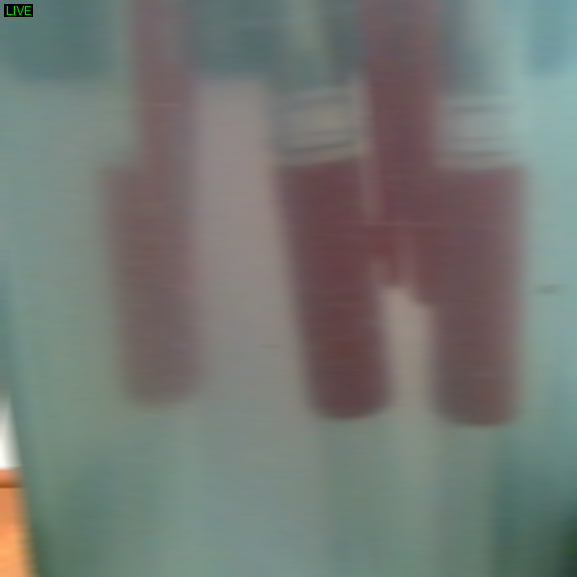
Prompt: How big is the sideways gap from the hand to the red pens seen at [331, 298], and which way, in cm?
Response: right: 0.2 cm

